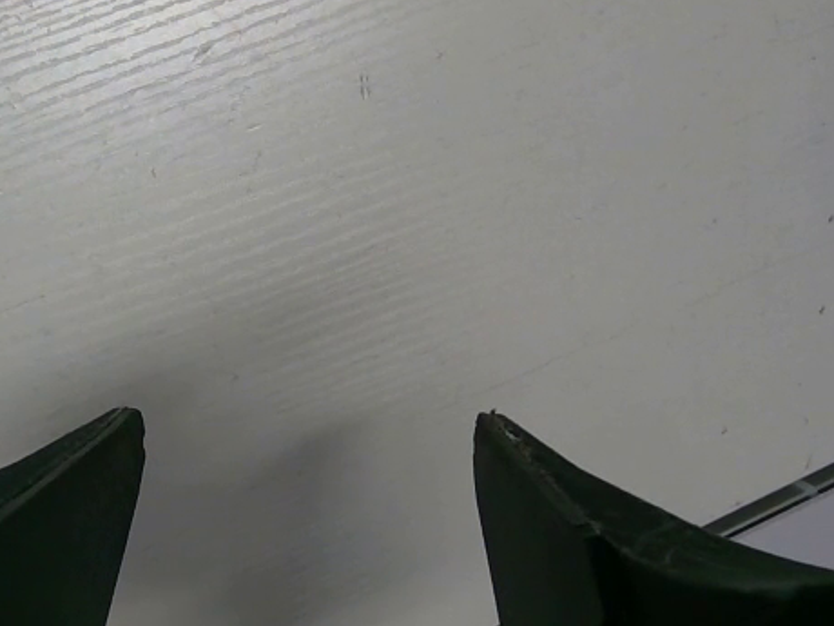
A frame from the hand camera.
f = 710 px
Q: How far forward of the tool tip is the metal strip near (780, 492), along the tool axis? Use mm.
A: 57
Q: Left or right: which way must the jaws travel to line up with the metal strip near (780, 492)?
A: right
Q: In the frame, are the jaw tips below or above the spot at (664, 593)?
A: above
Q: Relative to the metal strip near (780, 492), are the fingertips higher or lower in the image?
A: higher
